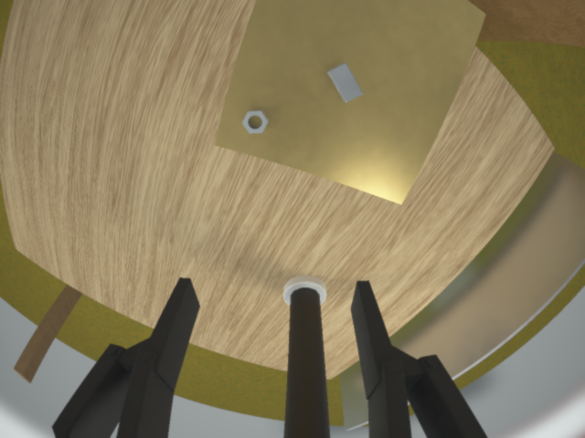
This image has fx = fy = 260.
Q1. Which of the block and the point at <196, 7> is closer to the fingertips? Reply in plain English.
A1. The block — that one's closer.

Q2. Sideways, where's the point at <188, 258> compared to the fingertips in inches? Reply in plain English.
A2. Probably 8.1 in left.

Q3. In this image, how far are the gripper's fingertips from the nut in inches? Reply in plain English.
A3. roughly 11.6 in

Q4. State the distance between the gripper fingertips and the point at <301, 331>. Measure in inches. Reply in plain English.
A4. Estimated at 13.3 in.

